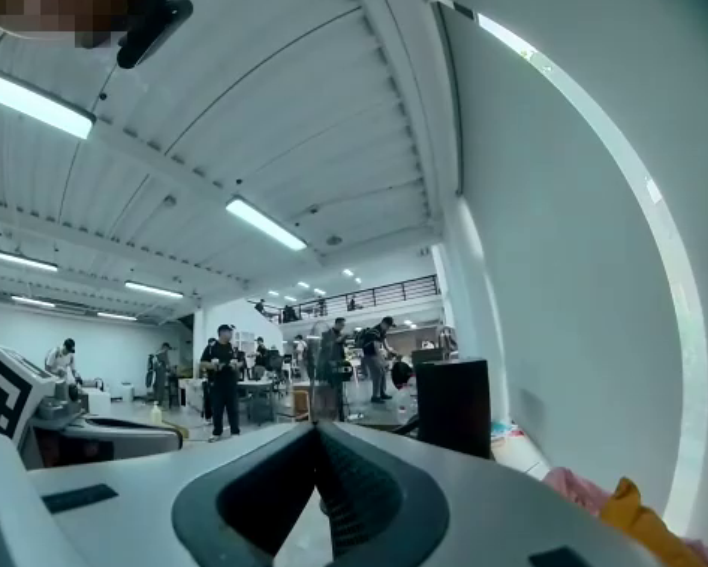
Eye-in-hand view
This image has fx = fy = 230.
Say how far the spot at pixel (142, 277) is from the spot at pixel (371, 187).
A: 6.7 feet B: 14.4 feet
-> B
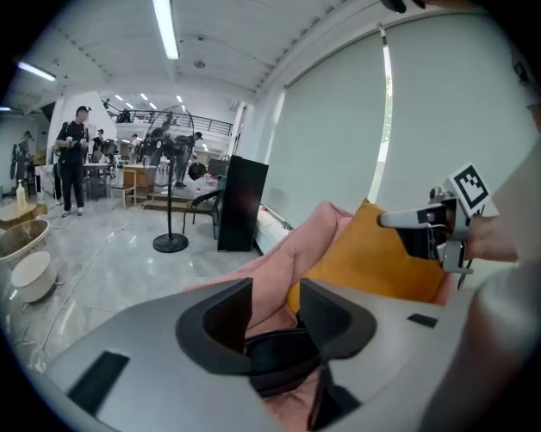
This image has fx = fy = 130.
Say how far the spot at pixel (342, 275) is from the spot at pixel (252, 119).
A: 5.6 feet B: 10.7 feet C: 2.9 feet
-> B
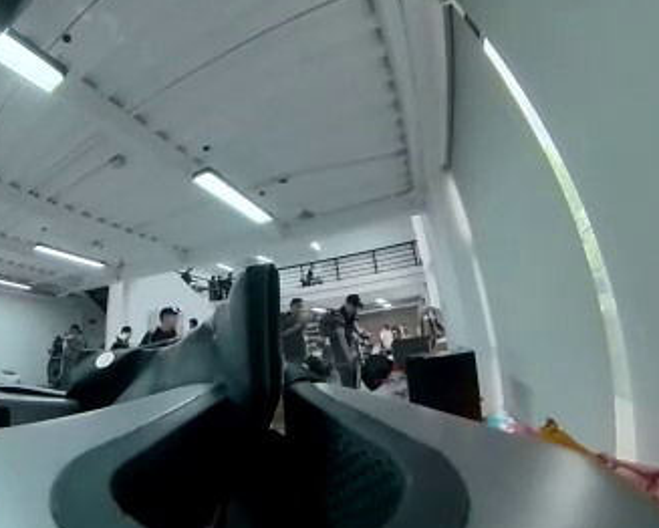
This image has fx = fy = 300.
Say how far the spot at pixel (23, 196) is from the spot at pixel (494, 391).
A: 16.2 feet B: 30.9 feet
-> A
